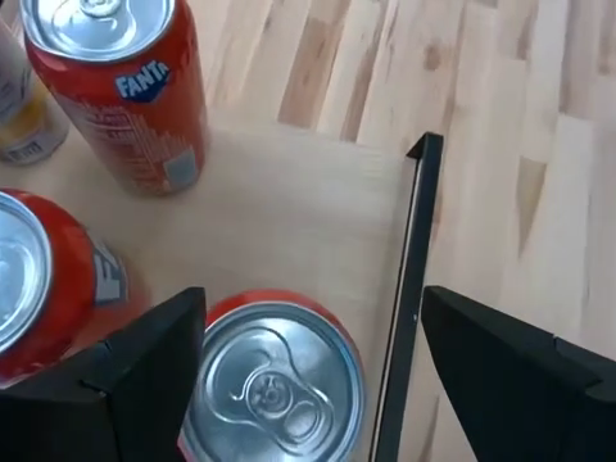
The spot at pixel column 139, row 375 sits 6.5 cm from the camera.
The camera is separated from the spot at pixel column 303, row 139 by 27.6 cm.
The photo places the spot at pixel column 575, row 191 at a depth of 47.3 cm.
Of the spot at pixel column 149, row 227 and the spot at pixel column 257, row 413, the shallower in depth is the spot at pixel column 257, row 413.
The spot at pixel column 535, row 419 lies at roughly 6.9 cm from the camera.
The segment joining the spot at pixel column 139, row 375 and the spot at pixel column 257, row 413 has a length of 6.3 cm.
Measured point to point, the spot at pixel column 186, row 21 and the spot at pixel column 303, row 139 are 12.8 cm apart.
